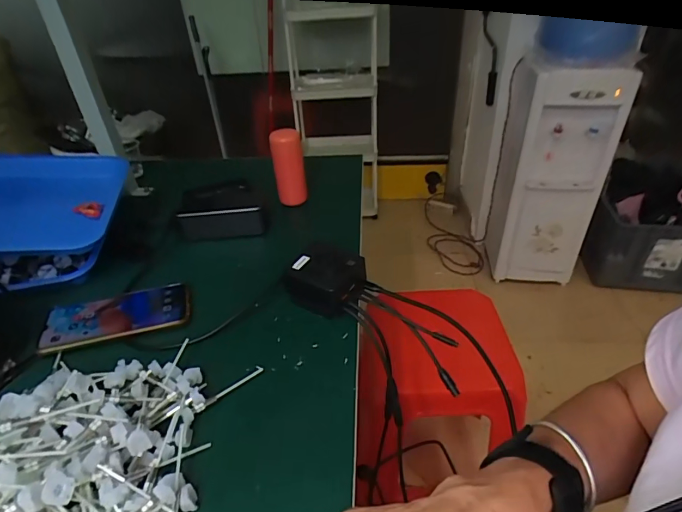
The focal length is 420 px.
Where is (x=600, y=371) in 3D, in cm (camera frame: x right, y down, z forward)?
(90.1, 40.3, 146.2)

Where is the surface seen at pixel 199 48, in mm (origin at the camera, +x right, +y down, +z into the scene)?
(-597, -876, 1775)

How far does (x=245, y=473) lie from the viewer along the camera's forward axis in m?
0.357

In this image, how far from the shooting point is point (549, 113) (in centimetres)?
140.1

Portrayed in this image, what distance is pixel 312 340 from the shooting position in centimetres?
47.9

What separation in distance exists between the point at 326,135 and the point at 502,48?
38.73 inches

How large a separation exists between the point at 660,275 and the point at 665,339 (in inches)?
70.05

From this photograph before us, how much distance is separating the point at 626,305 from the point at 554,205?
559 mm

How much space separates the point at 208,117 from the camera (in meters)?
1.866

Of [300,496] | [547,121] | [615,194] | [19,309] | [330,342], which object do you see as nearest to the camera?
[300,496]

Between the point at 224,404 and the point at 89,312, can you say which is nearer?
the point at 224,404

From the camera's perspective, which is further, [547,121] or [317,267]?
[547,121]

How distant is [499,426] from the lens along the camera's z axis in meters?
0.767

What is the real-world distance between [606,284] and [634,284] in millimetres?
106

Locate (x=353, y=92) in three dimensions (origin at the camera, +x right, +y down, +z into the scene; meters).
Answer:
(0.059, -0.750, 1.931)

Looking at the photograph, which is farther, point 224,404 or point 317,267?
point 317,267

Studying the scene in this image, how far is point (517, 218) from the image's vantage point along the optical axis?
1.646 metres

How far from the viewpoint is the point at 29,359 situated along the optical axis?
18.78 inches

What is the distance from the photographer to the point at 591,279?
175.5 centimetres

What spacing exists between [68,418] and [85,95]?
544mm

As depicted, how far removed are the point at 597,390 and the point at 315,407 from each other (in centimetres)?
24.4

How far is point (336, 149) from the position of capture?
2448mm

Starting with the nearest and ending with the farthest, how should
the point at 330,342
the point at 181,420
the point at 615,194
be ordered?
the point at 181,420 < the point at 330,342 < the point at 615,194
